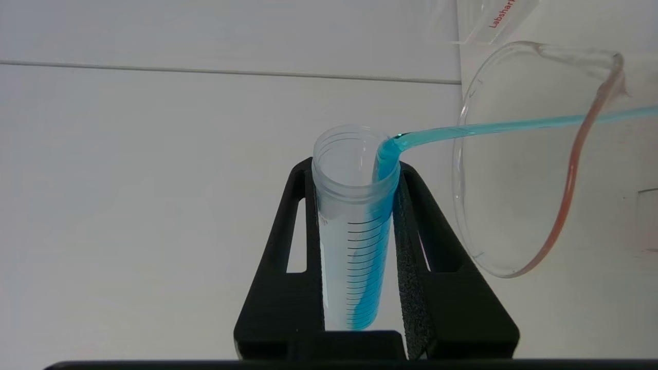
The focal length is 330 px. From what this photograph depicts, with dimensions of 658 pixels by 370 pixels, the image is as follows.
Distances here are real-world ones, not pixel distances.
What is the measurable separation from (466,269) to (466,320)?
1.5 cm

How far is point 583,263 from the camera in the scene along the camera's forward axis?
0.220 metres

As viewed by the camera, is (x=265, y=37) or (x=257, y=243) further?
(x=265, y=37)

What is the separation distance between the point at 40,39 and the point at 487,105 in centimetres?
53.0

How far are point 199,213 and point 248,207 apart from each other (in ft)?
0.181

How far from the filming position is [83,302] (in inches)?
13.82

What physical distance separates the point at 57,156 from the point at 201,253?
204 millimetres

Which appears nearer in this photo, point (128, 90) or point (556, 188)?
point (556, 188)

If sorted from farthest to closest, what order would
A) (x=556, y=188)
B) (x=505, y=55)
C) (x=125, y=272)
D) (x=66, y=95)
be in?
(x=66, y=95) > (x=125, y=272) > (x=505, y=55) > (x=556, y=188)

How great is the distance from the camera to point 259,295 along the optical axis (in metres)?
0.074

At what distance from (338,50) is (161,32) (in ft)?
0.722

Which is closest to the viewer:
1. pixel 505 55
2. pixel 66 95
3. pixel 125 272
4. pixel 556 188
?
pixel 556 188

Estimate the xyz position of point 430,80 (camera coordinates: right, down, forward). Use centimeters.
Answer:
(13.2, -12.9, 41.8)

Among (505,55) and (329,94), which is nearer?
(505,55)

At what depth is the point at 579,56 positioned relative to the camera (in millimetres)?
227

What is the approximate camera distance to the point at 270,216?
0.377 m

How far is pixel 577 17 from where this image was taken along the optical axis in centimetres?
22.9

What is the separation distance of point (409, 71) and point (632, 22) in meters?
0.245

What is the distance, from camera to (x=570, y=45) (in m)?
0.236

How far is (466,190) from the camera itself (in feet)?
1.280

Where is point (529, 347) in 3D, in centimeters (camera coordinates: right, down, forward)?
(17.0, 13.8, 27.4)

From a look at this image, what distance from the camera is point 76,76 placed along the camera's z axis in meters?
0.395

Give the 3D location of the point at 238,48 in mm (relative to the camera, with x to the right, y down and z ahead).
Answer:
(-107, -166, 408)
